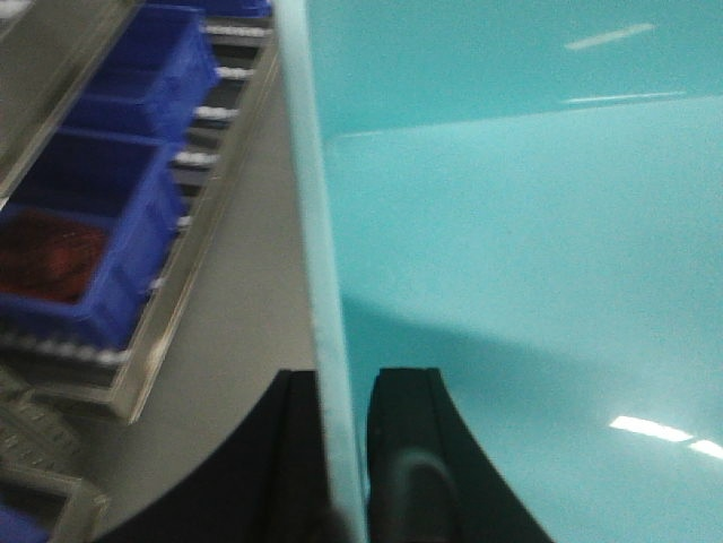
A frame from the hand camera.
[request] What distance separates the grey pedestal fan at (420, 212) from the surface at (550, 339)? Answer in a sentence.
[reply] I can't answer that: there isn't a grey pedestal fan in the photo.
